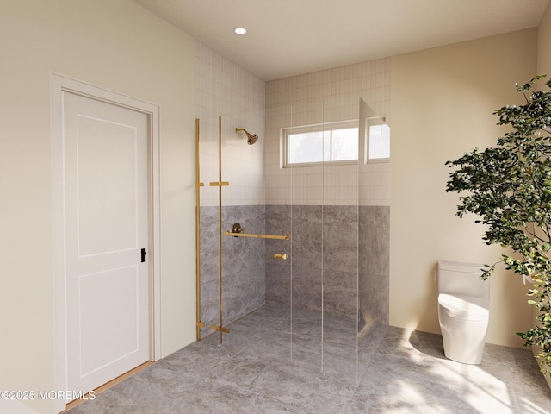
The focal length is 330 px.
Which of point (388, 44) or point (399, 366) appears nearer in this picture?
point (399, 366)

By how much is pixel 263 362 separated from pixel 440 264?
5.93ft

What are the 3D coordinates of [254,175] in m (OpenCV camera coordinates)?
(-0.17, -0.25, 2.63)

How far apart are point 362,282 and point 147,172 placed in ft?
5.94

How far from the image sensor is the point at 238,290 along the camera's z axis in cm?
292

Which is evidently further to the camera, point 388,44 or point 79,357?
point 388,44

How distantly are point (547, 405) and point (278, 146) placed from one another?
7.88 feet

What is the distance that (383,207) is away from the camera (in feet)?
10.0

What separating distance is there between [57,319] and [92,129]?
120cm

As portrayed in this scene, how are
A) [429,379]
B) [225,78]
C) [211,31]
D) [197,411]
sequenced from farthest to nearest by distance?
[225,78], [211,31], [429,379], [197,411]

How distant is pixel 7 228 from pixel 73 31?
123cm

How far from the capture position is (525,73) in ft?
9.27

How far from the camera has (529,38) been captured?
280 centimetres

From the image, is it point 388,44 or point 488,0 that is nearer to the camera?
point 488,0

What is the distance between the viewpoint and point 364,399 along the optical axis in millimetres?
2137

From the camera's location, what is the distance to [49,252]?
193cm

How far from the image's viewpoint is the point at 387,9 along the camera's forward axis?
2.50 meters

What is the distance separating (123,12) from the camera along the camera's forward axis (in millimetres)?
2342

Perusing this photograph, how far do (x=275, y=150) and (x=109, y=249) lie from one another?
1376 millimetres

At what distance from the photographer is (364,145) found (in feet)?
7.68

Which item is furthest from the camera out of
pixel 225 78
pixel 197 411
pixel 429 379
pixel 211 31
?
pixel 225 78

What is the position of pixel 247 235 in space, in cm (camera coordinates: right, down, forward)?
(-23, 24, 275)

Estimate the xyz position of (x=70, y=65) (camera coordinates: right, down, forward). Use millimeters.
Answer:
(-1246, -854, 2025)
